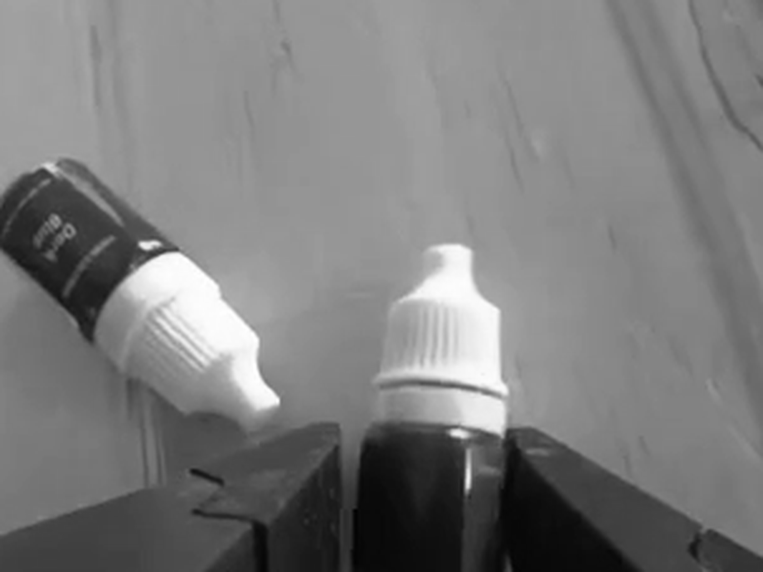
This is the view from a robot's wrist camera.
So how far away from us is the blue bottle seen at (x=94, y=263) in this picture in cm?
10.9
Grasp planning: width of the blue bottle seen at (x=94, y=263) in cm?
1.7
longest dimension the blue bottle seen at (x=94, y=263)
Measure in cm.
4.8
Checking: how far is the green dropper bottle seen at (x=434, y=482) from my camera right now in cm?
9.6
